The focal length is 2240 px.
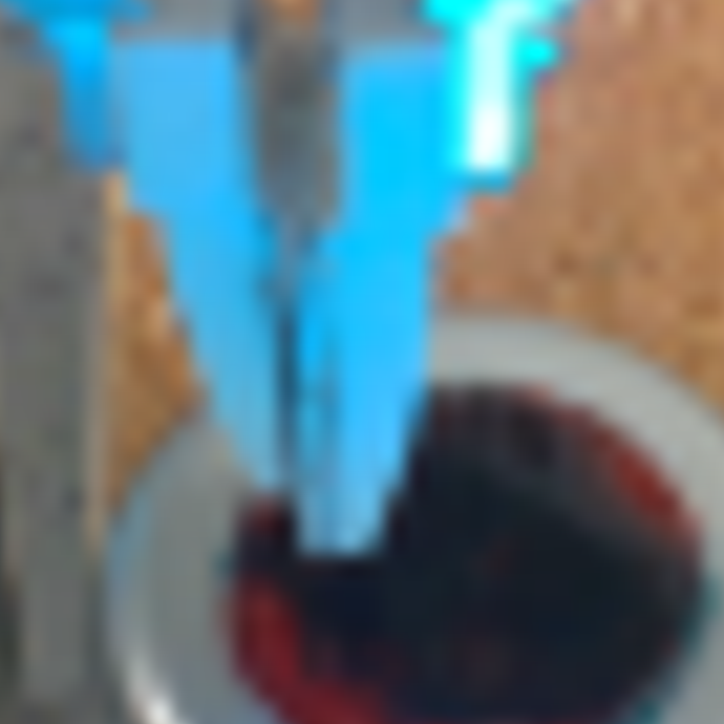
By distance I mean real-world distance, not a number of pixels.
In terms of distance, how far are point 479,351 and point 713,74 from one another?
9.5 cm

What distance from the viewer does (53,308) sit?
1314 millimetres

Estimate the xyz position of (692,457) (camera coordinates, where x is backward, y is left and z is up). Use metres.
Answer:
(-0.205, -0.030, -0.009)

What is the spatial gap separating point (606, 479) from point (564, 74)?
10.1cm

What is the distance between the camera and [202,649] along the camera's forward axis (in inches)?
7.54

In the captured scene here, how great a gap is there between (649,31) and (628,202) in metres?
0.030

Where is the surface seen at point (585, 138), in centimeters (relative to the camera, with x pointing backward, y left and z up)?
(-28.2, -2.8, 2.8)

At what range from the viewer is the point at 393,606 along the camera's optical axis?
19.1 centimetres

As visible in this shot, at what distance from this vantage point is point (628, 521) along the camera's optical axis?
0.647ft

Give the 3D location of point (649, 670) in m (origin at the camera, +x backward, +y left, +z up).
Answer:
(-0.190, -0.024, -0.026)

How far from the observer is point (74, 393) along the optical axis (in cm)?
137.3

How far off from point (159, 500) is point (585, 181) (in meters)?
0.095

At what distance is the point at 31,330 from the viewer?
1.325 m

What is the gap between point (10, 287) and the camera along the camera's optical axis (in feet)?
4.250

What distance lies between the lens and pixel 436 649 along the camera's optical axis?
0.189 m

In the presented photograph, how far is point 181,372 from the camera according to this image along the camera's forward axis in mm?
258
